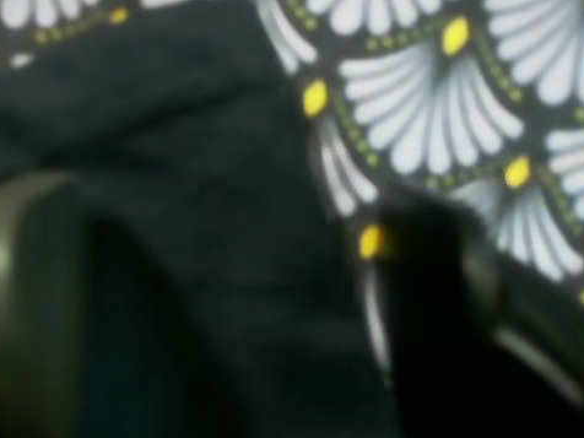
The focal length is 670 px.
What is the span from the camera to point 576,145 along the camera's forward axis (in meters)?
0.118

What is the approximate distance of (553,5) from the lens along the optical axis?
0.120m

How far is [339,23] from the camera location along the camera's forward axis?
0.390 ft

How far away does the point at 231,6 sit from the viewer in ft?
0.390

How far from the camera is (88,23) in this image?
0.388 ft

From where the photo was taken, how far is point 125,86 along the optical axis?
115 millimetres

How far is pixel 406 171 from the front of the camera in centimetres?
11.6

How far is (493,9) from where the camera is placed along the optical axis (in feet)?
0.392

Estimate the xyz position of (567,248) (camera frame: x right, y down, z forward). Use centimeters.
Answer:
(4.5, 0.5, 11.5)

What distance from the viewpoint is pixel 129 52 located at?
11.8 centimetres
